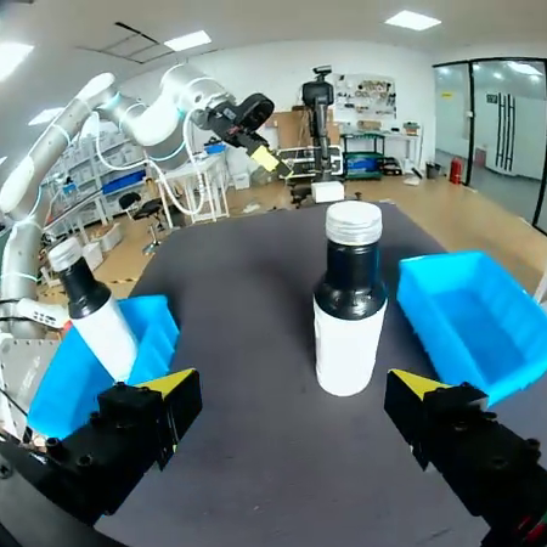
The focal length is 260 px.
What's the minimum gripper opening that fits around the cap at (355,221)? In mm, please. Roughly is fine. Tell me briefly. Around 39 millimeters, I'd say.
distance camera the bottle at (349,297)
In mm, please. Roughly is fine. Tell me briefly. Estimated at 191 millimeters.
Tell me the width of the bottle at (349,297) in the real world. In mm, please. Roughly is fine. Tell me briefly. Probably around 59 millimeters.
